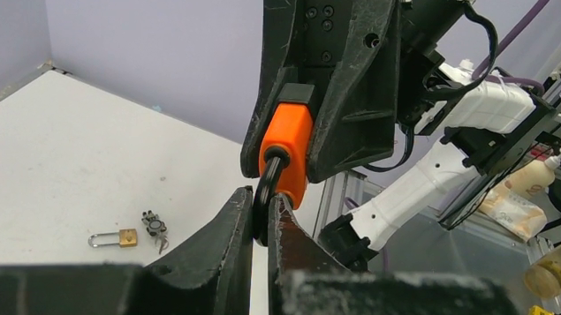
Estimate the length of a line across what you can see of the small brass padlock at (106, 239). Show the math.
Actual span ~ 7.6 cm
Endpoints: (87, 241), (136, 237)
Apparent span = sqrt((136 - 87)**2 + (241 - 237)**2) = 49 px
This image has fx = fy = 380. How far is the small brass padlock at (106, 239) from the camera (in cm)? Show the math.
Distance = focal length * actual span / apparent span = 380 * 7.6 / 49 = 58.9 cm
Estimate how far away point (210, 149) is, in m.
0.857
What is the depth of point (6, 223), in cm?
60.7
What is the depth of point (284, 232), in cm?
9.8
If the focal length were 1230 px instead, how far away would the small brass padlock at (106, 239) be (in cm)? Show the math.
Distance = focal length * actual span / apparent span = 1230 * 7.6 / 49 = 190.8 cm
